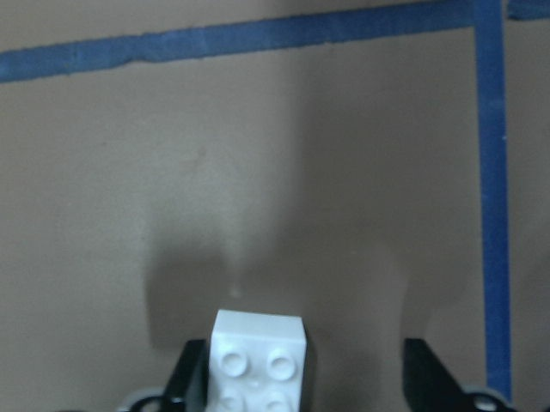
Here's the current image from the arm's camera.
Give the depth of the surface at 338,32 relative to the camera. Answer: About 139 mm from the camera.
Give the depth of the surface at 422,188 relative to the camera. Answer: About 149 mm from the camera.
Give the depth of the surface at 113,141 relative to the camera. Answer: About 143 mm from the camera.
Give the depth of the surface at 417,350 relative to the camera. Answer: About 138 mm from the camera.
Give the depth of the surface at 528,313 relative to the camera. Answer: About 159 mm from the camera.
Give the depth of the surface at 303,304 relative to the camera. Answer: About 155 mm from the camera.
